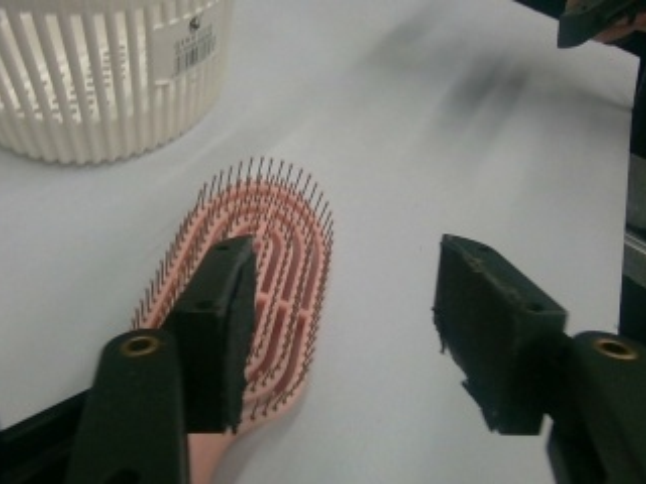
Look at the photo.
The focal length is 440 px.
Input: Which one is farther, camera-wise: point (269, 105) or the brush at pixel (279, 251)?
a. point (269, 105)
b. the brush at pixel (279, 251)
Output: a.
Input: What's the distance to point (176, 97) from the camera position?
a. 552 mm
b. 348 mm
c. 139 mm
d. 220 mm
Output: d.
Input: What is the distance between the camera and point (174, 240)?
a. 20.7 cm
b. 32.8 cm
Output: a.
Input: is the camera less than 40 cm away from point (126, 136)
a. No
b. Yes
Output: b.
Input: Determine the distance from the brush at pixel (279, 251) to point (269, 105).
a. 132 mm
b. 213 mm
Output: a.
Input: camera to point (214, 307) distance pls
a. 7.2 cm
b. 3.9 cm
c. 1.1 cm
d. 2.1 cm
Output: a.
